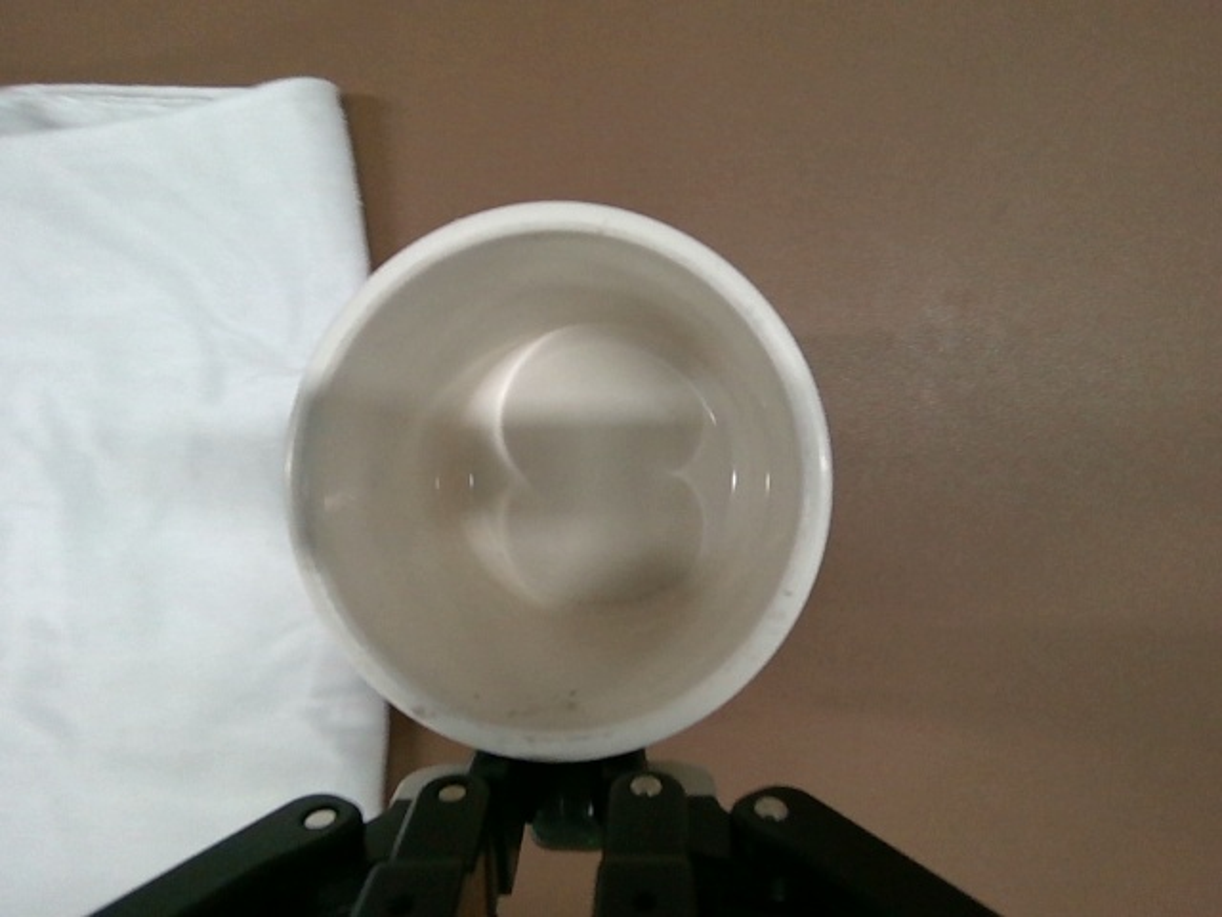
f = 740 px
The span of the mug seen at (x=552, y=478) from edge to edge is 9.2cm.
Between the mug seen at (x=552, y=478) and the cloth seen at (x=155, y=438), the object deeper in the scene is the cloth.
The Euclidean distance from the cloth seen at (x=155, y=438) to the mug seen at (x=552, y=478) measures 16.4cm.
